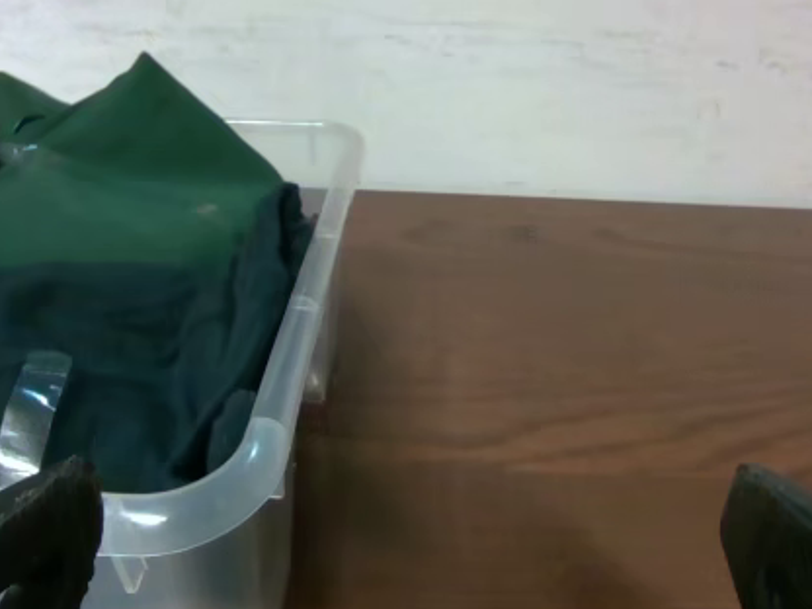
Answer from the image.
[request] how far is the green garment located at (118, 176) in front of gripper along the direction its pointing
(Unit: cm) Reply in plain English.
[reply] Ignoring sideways offset, the green garment located at (118, 176) is ahead of the fingertips along the gripper's pointing direction by 21.3cm.
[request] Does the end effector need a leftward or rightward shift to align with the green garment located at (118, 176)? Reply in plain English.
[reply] To center on the green garment located at (118, 176), the arm must translate left.
